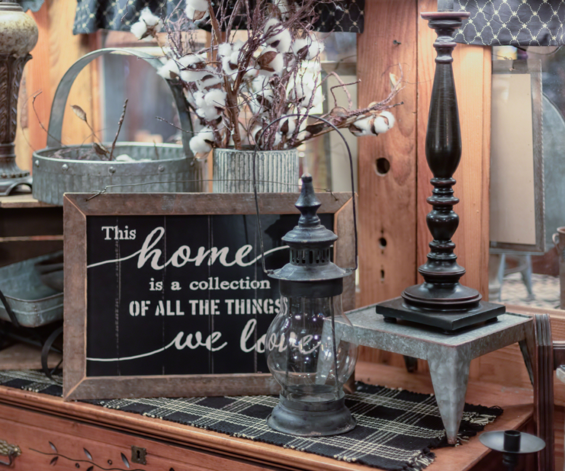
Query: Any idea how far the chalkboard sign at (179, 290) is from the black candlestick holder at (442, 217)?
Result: Somewhere around 40 cm.
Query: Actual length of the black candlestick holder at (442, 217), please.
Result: I'd put the black candlestick holder at (442, 217) at 44 cm.
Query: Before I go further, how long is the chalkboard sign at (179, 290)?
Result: Around 45 cm, longest side.
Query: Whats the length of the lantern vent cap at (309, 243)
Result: Roughly 14 cm.
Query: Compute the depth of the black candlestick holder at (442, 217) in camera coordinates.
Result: It's about 146 cm away.
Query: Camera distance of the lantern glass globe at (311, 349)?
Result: The depth is 145 cm.
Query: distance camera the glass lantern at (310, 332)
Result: The depth is 145 cm.
